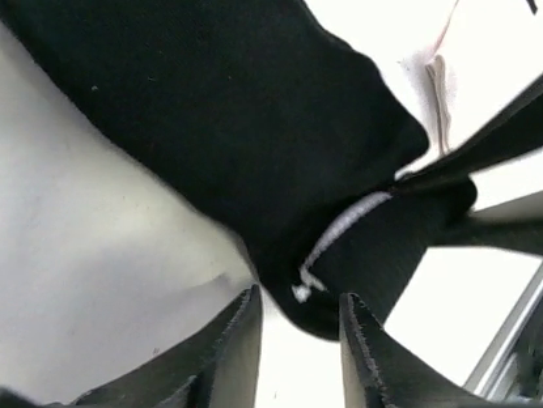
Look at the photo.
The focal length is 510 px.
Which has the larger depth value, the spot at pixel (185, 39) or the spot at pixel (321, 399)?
The spot at pixel (321, 399) is deeper.

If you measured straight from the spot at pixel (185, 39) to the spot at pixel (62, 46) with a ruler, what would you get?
About 3.4 cm apart.

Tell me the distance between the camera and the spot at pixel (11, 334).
Maybe 12.1 cm.

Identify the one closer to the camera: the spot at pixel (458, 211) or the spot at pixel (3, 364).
The spot at pixel (3, 364), it seems.

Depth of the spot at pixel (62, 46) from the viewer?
Depth: 12.4 cm.

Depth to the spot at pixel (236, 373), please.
10.0 cm.

